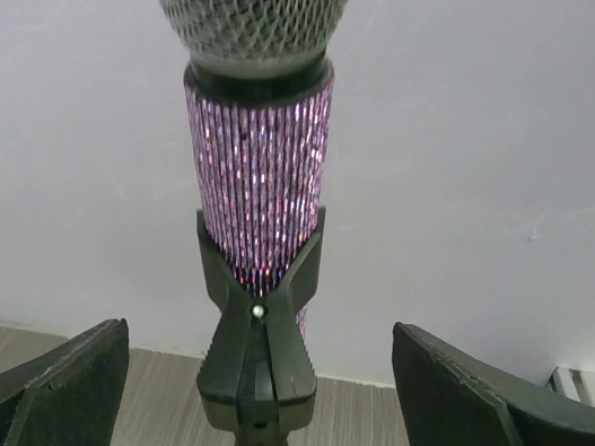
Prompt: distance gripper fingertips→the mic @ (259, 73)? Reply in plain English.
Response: 74 millimetres away.

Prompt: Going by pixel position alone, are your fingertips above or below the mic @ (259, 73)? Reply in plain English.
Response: The fingertips appear below the mic @ (259, 73) in the image.

